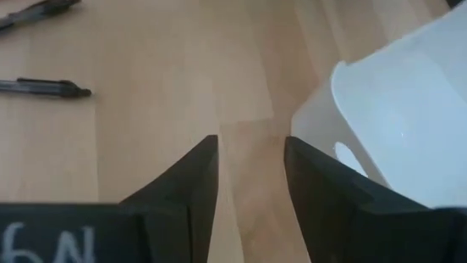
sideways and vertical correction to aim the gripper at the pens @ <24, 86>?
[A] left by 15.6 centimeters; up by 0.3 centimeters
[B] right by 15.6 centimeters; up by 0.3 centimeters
A

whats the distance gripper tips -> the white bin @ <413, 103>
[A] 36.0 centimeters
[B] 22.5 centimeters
B

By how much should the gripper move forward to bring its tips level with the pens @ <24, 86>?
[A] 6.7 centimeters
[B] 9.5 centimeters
B

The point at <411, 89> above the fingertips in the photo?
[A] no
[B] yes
B

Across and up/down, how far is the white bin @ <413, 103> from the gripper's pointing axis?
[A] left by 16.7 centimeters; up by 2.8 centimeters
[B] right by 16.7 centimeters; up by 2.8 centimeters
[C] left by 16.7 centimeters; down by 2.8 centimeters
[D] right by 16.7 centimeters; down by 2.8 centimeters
D

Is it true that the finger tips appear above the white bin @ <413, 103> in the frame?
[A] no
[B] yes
A

